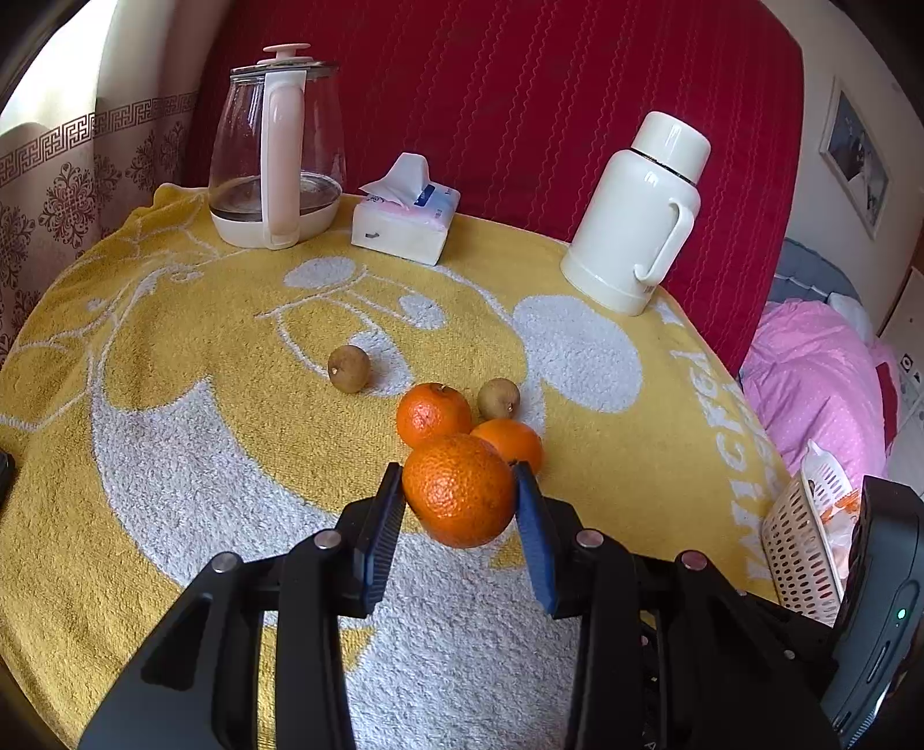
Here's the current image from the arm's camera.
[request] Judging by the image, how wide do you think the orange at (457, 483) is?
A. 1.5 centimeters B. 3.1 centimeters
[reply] B
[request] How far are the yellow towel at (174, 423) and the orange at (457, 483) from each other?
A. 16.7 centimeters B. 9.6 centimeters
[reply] A
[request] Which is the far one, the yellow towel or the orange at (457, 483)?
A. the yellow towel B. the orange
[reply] A
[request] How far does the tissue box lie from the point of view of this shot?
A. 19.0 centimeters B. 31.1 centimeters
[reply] B
